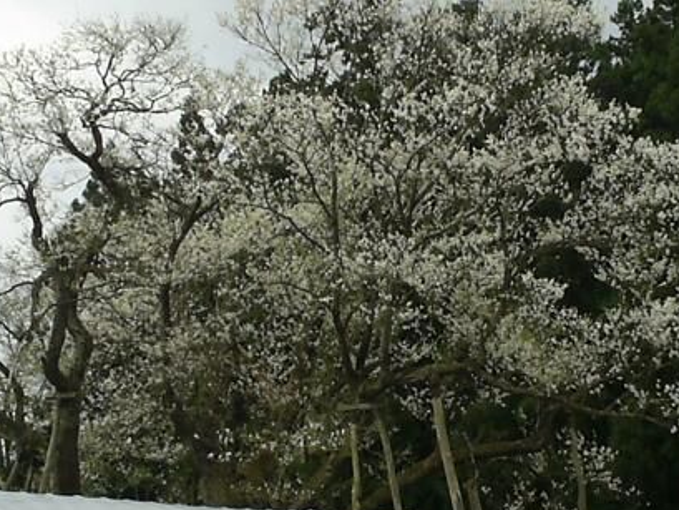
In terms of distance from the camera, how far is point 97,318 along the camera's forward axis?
2204 cm

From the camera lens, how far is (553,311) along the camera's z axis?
21.3 metres

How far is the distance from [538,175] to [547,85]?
3.76 feet

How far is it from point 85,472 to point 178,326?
4.88 meters

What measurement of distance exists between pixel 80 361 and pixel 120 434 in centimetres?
327

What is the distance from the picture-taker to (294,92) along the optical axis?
769 inches

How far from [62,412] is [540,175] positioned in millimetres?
6777

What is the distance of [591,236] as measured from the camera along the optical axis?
20231mm

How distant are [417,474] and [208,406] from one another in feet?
10.1

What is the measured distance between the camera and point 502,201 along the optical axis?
794 inches

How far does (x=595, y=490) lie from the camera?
2485 centimetres

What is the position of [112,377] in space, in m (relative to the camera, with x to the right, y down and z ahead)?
(-3.23, 1.75, 22.75)

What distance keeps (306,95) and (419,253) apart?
2.61 metres

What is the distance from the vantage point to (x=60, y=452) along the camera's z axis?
1990 centimetres

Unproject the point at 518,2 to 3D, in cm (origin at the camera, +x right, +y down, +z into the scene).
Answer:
(234, -329, 2097)

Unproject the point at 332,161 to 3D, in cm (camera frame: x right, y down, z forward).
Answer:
(-8, -111, 1918)

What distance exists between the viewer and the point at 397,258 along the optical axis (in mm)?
18735

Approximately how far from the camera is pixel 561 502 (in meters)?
25.8
